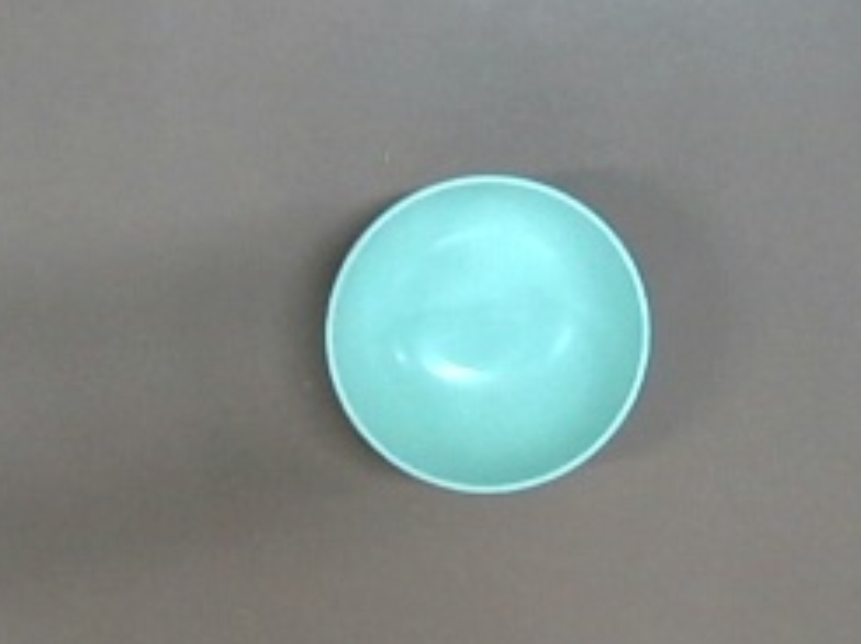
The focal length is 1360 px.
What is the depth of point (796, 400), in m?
0.618
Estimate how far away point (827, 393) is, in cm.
61.8
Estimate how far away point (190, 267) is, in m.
0.613
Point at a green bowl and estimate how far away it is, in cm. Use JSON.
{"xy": [488, 306], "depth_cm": 60.5}
